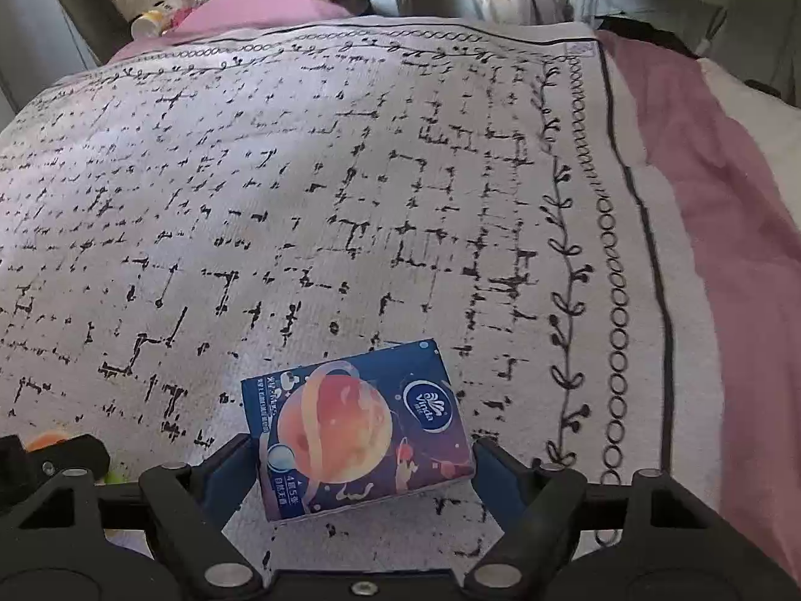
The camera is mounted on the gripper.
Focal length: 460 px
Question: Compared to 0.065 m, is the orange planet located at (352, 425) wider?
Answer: No

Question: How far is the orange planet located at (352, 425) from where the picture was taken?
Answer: ~0.130 m

